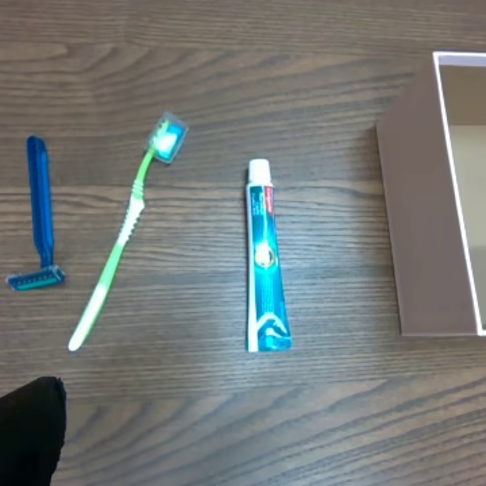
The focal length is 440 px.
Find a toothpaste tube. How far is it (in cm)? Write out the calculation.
Pixel: (265, 274)
Edges: (266, 159), (268, 350)
Size in the image = sqrt((268 - 266)**2 + (350 - 159)**2) = 191 px
Physical size ~ 14.3 cm
Depth = focal length * physical size / size in the image = 440 * 14.3 / 191 = 32.9 cm
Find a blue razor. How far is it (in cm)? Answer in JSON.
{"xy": [35, 218], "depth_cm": 31.3}
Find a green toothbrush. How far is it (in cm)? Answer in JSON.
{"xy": [126, 230], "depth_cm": 32.2}
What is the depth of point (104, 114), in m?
0.345
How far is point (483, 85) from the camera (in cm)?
33.0
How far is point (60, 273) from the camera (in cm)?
30.7
